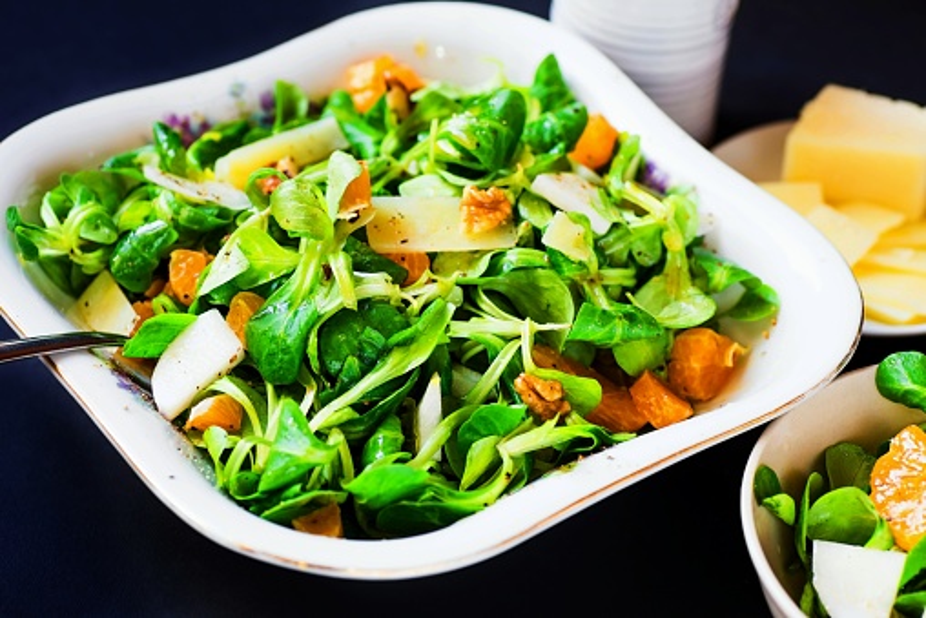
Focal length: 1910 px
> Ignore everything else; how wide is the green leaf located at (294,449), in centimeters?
2.0 centimeters
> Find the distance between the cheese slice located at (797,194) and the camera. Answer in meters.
0.700 meters
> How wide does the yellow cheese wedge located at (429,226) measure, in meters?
0.018 meters
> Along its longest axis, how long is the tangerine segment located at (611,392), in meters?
0.040 meters
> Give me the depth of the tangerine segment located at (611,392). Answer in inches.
22.9 inches
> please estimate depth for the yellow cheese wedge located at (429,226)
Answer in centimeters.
59.2 centimeters
